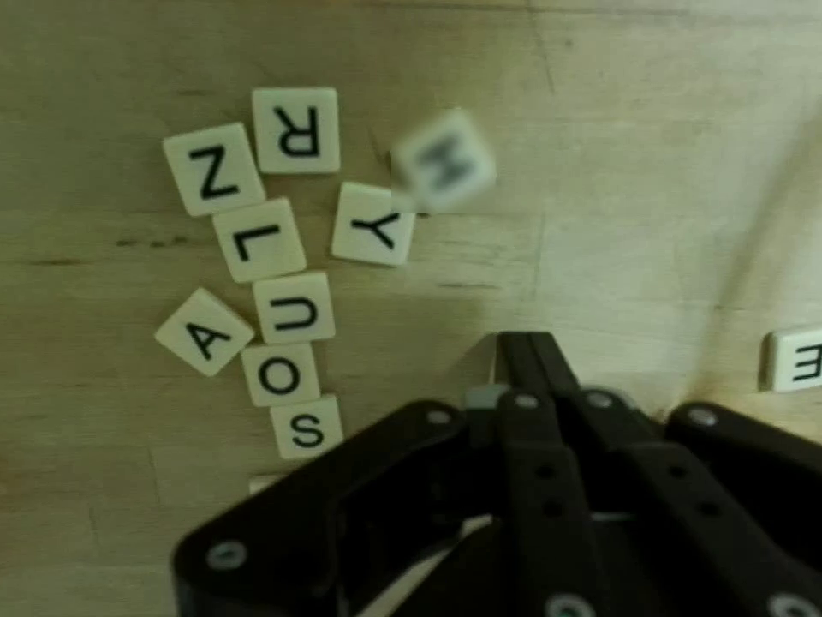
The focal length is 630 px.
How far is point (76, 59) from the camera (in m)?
0.14
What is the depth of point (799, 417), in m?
0.19
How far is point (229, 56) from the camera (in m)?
0.14
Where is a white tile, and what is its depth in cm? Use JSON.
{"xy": [208, 155], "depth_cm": 14.3}
